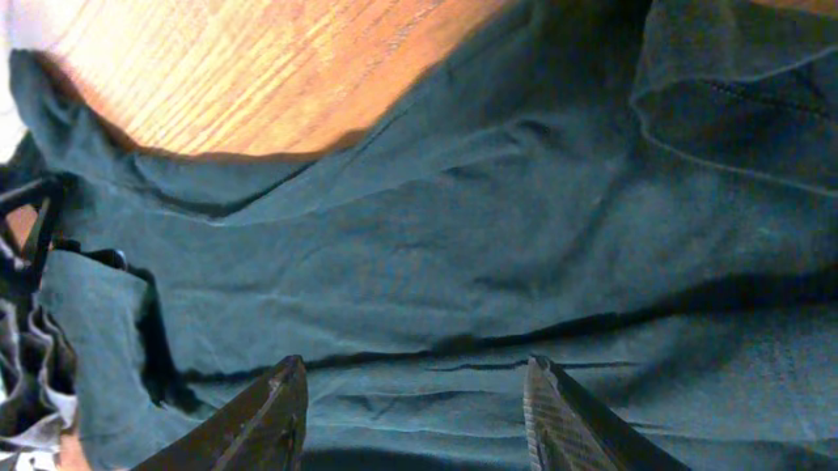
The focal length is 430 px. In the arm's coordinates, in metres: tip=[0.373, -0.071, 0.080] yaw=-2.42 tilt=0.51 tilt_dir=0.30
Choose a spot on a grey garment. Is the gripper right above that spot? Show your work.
Grey garment: pixel (574, 213)
Going straight down, the gripper lands at: (518, 275)
Offset right in the picture ≈ 0.020 m
Offset up in the picture ≈ 0.027 m
Picture right, in the arm's axes = (cos(yaw), sin(yaw)) = (cos(-2.42), sin(-2.42)) = (-0.751, -0.661)
Picture up, in the arm's axes = (-sin(yaw), cos(yaw)) = (0.661, -0.751)
Move = offset right * picture right + offset up * picture up = 0.020 * (-0.751, -0.661) + 0.027 * (0.661, -0.751) = (0.003, -0.033) m
Goal = tip + move = (0.373, -0.071) + (0.003, -0.033) = (0.376, -0.104) m
Distance to move = sqrt(0.003^2 + (-0.033)^2) = 0.033 m
Lined up (within 0.02 m)? 0.033 >= 0.02, so no
